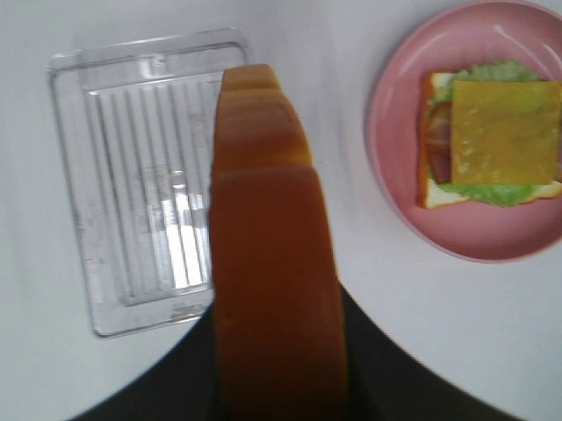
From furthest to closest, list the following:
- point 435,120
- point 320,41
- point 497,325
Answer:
point 497,325, point 320,41, point 435,120

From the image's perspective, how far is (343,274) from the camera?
367mm

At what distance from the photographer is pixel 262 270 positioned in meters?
0.066

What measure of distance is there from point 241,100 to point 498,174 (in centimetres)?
28.8

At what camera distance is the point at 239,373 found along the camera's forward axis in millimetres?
66

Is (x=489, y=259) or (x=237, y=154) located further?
(x=489, y=259)

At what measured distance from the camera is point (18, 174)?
336 mm

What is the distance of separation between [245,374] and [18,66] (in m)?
0.354

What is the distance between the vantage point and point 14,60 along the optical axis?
0.335 m

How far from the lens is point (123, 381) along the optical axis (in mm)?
347

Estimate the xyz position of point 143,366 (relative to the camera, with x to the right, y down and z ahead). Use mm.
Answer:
(-108, 140, 348)

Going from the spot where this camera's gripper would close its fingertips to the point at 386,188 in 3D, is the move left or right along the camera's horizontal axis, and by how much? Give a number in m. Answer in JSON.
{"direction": "right", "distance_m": 0.085}

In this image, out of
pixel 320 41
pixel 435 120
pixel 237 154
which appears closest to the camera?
pixel 237 154

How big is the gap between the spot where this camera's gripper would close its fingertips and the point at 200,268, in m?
0.242

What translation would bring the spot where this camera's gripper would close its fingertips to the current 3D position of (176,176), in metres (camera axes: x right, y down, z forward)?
(-0.082, -0.044, 0.228)

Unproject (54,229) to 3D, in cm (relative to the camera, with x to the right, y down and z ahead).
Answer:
(-17.4, 2.9, 33.9)

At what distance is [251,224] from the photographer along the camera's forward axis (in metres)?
0.067

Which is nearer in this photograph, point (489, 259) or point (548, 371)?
point (489, 259)

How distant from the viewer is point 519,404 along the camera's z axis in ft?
1.275

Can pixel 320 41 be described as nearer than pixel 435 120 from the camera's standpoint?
No

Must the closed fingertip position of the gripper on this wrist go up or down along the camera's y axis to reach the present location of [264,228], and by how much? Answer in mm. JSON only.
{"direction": "up", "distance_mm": 26}

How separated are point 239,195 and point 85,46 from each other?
1.074 ft

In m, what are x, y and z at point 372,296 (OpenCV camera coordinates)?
(0.080, 0.090, 0.370)

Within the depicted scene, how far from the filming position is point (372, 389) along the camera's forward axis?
0.067 meters

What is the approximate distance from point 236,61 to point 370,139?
0.125 meters

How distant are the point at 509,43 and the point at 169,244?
0.326 meters

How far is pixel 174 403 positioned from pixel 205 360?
13 mm
